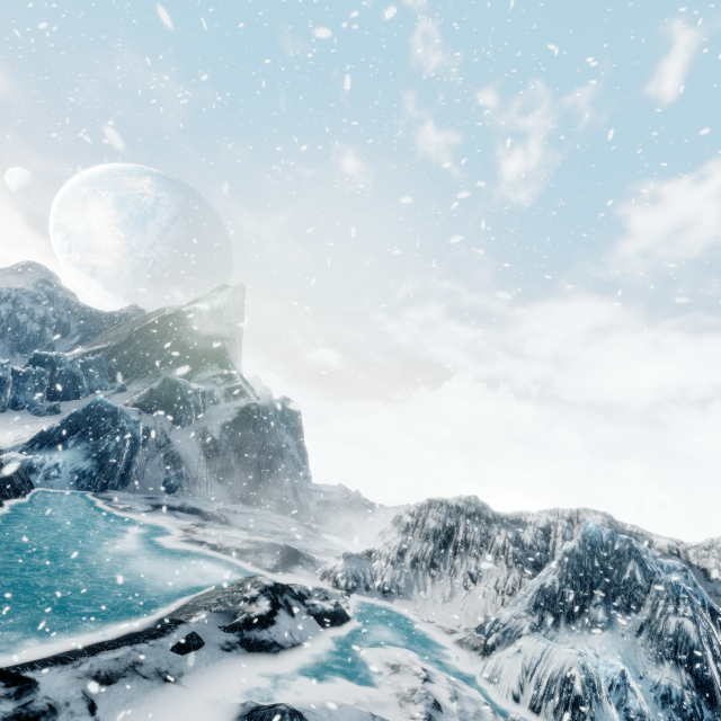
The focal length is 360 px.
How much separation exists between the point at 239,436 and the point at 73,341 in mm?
61571

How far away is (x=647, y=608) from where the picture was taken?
1280 cm

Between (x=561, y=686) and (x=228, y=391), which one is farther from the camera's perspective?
(x=228, y=391)

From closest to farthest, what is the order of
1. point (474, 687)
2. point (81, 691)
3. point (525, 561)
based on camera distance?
1. point (81, 691)
2. point (474, 687)
3. point (525, 561)

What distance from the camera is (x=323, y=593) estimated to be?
13727 millimetres

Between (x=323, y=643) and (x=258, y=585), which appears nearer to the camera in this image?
(x=323, y=643)

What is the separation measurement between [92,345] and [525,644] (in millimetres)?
55539

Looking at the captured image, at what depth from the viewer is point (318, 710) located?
685cm

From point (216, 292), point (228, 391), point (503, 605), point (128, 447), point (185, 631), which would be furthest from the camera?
point (216, 292)

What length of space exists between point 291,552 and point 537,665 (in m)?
11.3

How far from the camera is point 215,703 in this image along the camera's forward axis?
6.50 m

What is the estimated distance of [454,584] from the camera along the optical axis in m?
16.5

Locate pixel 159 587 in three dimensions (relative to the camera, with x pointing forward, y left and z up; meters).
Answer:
(11.52, 6.42, -7.25)

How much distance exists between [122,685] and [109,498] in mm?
19434

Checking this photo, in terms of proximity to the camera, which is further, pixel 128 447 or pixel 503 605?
pixel 128 447

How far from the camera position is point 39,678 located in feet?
18.2

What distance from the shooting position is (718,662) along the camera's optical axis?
11.0m

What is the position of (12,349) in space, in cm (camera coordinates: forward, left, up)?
(6294, 6068, 187)

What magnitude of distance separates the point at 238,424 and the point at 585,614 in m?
32.9

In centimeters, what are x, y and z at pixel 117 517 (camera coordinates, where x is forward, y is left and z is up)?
(1867, 1257, -814)

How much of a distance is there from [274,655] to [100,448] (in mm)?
23315

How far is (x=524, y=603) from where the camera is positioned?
45.4 feet

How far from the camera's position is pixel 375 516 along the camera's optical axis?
146 ft
